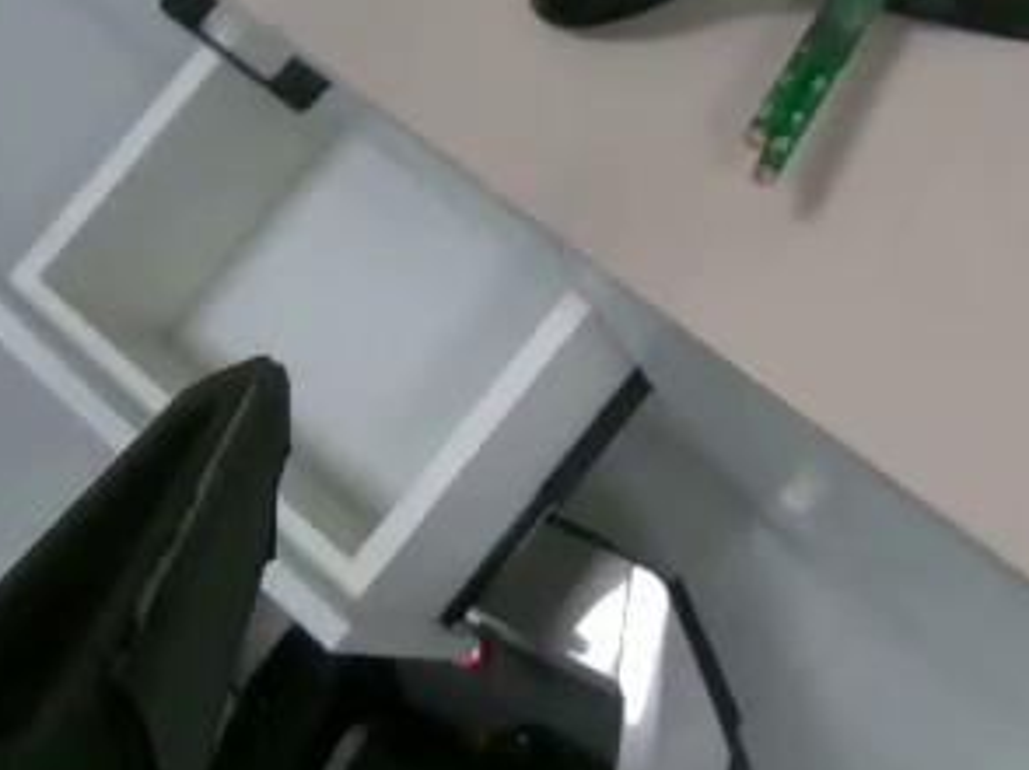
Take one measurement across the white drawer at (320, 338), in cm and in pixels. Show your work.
Actual size ≈ 34.4 cm
Edges: (118, 148), (514, 520)
Size in the image = √((514 - 118)² + (520 - 148)²) = 543 px
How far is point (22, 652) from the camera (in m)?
0.086
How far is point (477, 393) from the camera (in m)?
0.786
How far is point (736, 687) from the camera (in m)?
1.073
